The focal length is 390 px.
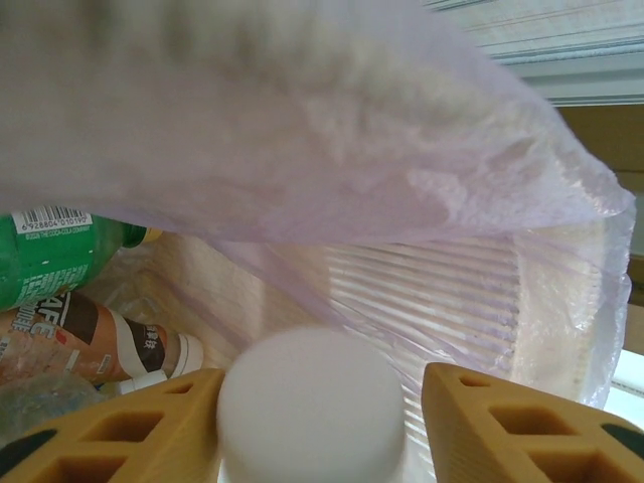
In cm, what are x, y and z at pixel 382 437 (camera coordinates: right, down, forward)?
(1.1, 3.5, 6.8)

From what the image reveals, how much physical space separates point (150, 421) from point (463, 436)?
0.185 ft

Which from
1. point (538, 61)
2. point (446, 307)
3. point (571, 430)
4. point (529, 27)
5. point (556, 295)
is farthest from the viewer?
point (538, 61)

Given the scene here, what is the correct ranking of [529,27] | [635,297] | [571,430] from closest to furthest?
1. [571,430]
2. [529,27]
3. [635,297]

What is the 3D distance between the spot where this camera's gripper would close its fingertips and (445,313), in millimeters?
68

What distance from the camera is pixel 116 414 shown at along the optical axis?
0.232 feet

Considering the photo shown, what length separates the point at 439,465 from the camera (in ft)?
0.269

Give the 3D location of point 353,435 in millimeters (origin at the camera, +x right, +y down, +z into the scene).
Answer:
(6, 35, 69)

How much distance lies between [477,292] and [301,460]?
0.091 m

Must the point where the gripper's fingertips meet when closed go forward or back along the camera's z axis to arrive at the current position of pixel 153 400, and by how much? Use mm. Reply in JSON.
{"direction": "back", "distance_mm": 20}

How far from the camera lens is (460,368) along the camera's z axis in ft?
0.282

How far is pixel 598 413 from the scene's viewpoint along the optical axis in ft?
0.216

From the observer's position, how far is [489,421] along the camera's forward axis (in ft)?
0.211

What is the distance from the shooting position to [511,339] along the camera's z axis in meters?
0.130

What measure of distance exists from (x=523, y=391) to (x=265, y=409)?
49 millimetres

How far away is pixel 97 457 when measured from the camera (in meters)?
0.058

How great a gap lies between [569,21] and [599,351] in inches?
9.75

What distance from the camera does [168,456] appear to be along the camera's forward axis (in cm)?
6.1

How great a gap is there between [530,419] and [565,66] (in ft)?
1.101

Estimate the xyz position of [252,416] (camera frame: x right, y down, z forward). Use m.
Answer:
(-0.012, 0.033, 0.072)

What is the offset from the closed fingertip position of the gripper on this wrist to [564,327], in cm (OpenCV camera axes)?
(7.6, -0.7, 2.8)

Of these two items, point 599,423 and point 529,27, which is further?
point 529,27

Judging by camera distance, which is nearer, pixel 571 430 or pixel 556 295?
pixel 571 430

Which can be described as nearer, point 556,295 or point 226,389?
point 226,389

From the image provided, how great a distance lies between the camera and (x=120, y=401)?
74 millimetres

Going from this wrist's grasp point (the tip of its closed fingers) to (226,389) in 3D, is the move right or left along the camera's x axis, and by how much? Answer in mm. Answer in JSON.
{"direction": "left", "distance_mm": 19}
